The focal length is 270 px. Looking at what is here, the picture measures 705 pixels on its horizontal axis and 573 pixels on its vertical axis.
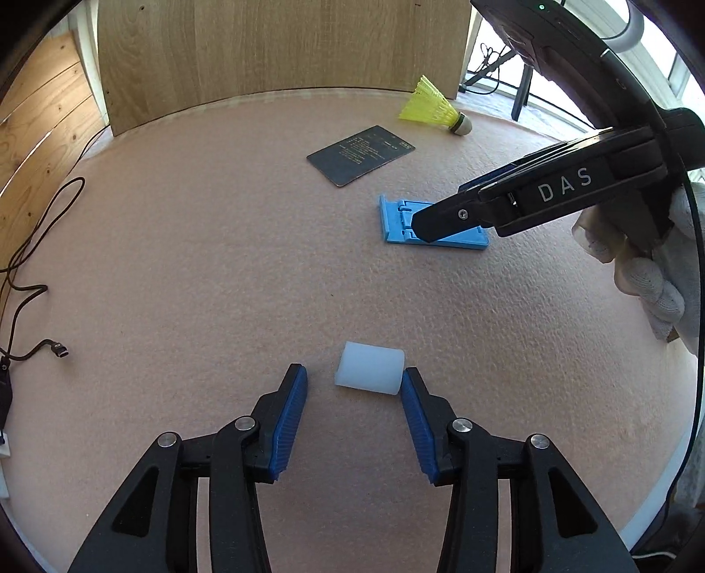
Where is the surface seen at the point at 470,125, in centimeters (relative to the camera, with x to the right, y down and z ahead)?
(12.9, -19.7, 23.8)

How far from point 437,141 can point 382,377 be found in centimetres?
24.3

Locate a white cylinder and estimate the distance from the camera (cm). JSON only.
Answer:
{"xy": [370, 368], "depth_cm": 12.1}

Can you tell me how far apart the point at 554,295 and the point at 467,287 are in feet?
0.262

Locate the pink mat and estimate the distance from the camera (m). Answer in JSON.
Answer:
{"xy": [220, 265], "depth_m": 0.151}

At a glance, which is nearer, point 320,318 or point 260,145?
point 320,318

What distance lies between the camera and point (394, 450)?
0.115 meters

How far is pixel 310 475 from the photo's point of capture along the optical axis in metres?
0.106

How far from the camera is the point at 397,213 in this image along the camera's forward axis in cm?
17.7

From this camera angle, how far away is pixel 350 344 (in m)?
0.127

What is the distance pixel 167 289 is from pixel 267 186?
0.341 feet

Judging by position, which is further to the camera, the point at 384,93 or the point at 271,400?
the point at 384,93

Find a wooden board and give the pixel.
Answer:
(282, 44)

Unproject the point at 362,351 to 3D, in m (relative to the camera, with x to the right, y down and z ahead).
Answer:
(0.004, 0.023, 0.125)

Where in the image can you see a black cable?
[12, 267]

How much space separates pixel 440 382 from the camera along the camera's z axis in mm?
131

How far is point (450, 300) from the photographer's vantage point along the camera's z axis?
0.503 feet

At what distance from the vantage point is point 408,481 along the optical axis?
4.25 inches

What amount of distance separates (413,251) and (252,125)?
22.0 centimetres

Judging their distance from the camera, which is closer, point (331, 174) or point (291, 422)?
point (291, 422)

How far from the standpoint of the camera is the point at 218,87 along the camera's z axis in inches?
9.82
